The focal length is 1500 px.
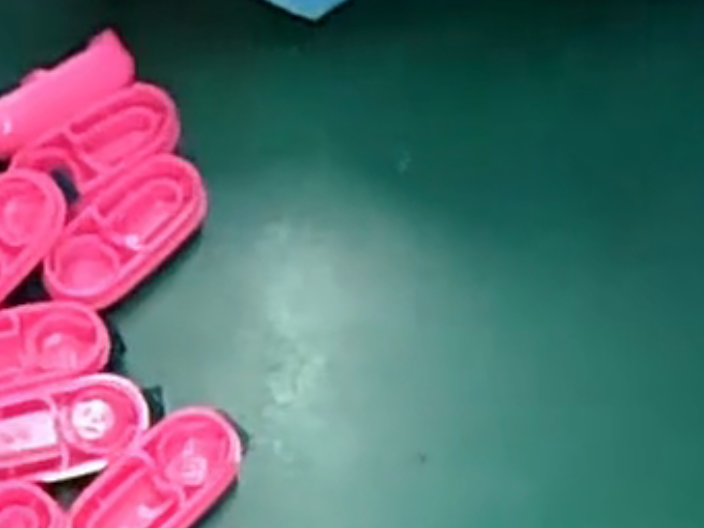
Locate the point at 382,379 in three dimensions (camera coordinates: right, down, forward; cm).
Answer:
(0.5, 2.1, 27.2)

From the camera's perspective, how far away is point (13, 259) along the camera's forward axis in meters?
0.260

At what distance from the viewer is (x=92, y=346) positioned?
261 mm

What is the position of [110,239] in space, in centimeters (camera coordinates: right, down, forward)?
(-4.4, -0.5, 27.1)

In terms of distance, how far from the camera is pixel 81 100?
0.278 m

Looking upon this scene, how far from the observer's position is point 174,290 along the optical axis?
279mm

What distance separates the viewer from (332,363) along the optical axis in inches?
10.56

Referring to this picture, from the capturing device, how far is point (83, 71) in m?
0.278

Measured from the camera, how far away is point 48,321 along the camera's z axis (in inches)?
10.22

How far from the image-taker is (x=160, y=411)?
257 millimetres

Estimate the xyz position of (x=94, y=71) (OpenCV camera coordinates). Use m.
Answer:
(-0.048, -0.036, 0.279)

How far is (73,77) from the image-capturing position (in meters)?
0.278
